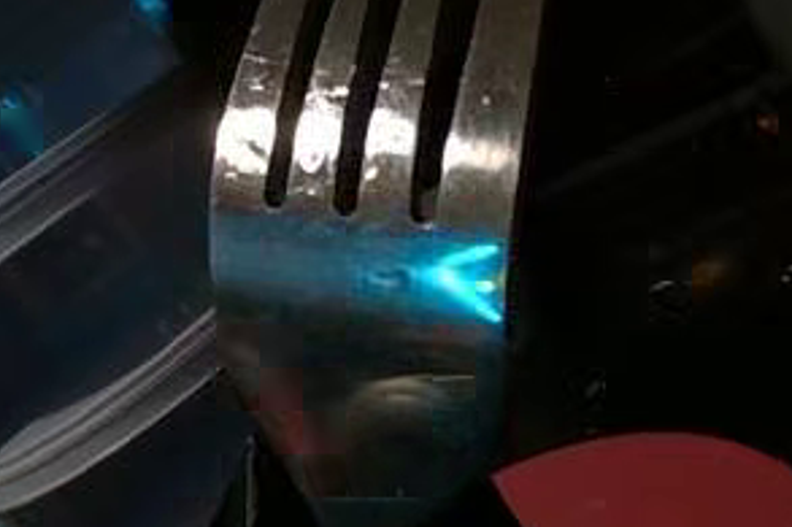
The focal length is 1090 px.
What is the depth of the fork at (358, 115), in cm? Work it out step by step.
Actual size: about 2.4 cm
Edges: (230, 99), (522, 137)
Apparent size = sqrt((522 - 230)^2 + (137 - 99)^2) = 294 px
Distance = focal length * actual size / apparent size = 1090 * 2.4 / 294 = 8.9 cm
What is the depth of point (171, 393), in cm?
50.4
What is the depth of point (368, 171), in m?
0.08
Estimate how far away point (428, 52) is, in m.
0.09
